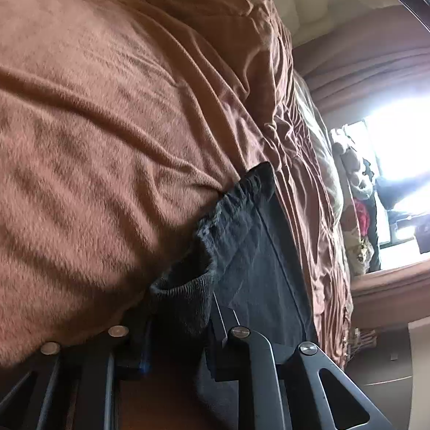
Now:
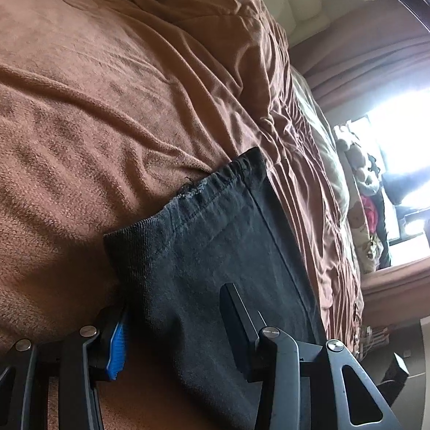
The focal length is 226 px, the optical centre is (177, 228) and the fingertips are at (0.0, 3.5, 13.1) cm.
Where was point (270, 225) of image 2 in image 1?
[274, 242]
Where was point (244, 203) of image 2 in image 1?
[252, 223]
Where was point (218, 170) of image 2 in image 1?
[229, 190]
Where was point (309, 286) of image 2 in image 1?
[306, 297]
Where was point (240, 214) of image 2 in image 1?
[248, 236]
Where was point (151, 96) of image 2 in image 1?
[161, 103]
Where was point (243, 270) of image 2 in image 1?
[250, 295]
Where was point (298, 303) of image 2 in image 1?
[295, 317]
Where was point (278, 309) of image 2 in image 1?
[279, 326]
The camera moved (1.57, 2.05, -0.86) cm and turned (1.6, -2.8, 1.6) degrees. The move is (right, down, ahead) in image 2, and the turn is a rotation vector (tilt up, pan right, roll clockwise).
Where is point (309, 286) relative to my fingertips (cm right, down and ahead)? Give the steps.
In image 1: (306, 297)
Lens distortion: too large to triangulate
Depth by eye ≈ 28.0 cm
Right of the camera ≈ 19.3 cm
Down from the camera ≈ 8.4 cm
Offset = (right, down, depth) - fingertips = (19.3, 8.4, 28.0) - (0.0, 3.5, 13.1) = (19.3, 4.9, 14.9) cm
Between the fingers? no
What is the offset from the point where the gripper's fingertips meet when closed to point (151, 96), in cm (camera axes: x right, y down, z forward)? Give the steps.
In image 1: (161, 103)
Lens distortion: too large to triangulate
Depth by eye ≈ 17.8 cm
Right of the camera ≈ -2.3 cm
Down from the camera ≈ -11.9 cm
Offset = (right, down, depth) - fingertips = (-2.3, -11.9, 17.8) - (0.0, 3.5, 13.1) = (-2.3, -15.4, 4.7) cm
Between the fingers? no
